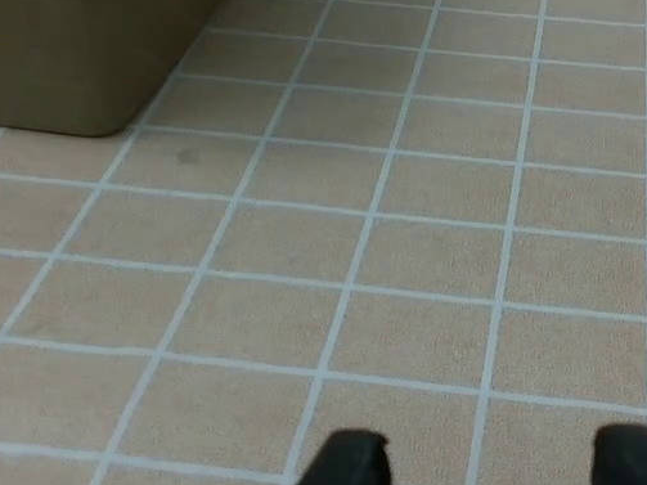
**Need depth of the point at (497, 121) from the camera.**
44.6 cm

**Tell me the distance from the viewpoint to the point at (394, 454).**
31.2 cm

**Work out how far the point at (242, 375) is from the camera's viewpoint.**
34.0 cm

